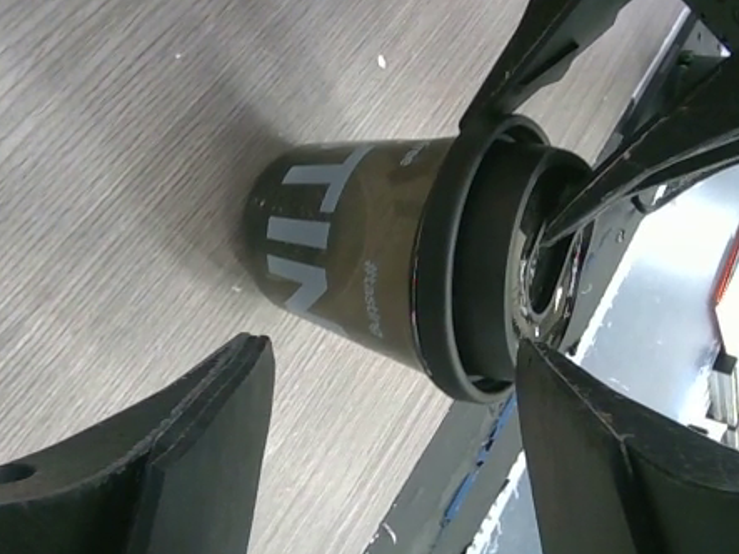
Quick one: the cup @ <356, 266> nearer the lens than the spot at pixel <658, 216>? (Y/N)
Answer: Y
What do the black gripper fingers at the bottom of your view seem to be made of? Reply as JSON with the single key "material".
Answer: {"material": "plastic"}
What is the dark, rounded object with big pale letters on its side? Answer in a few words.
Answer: A cup or tumbler
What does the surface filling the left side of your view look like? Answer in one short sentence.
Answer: It is a light greyish surface with a streaky wood-grain pattern.
